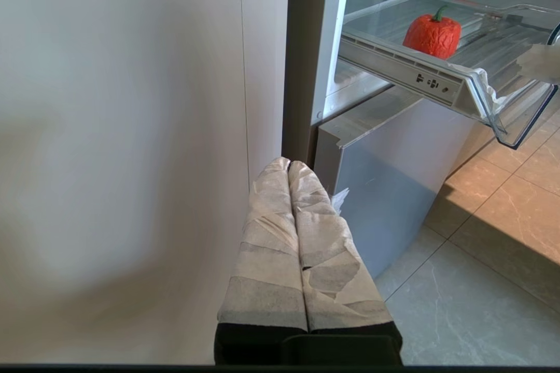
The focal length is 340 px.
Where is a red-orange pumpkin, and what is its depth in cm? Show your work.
Pixel: (434, 31)
Edge pixels: (413, 21), (459, 37)
Size in the image = √((459 - 413)² + (37 - 21)²) = 49 px
Real size ≈ 7.0 cm
Depth = focal length × real size / size in the image = 340 × 7.0 / 49 = 48.6 cm
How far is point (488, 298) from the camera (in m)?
1.131
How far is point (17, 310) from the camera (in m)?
0.350
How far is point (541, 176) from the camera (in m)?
1.510
